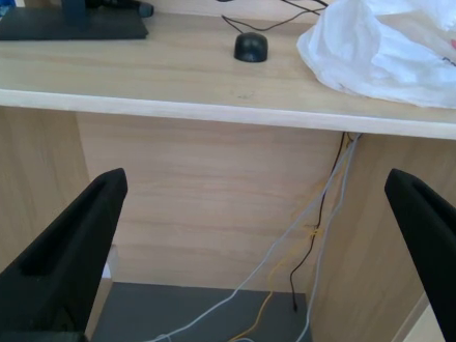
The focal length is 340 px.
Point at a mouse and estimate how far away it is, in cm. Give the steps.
Pixel: (251, 46)
Edges: (235, 47), (267, 47)
Apparent size = 267 - 235 = 32 px
Actual size ≈ 5.0 cm
Distance = focal length * actual size / apparent size = 340 * 5.0 / 32 = 53.1 cm
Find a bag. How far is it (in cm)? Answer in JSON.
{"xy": [419, 52], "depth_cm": 34.7}
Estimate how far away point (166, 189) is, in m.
1.060
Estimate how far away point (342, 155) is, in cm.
92.8
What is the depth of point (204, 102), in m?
0.371
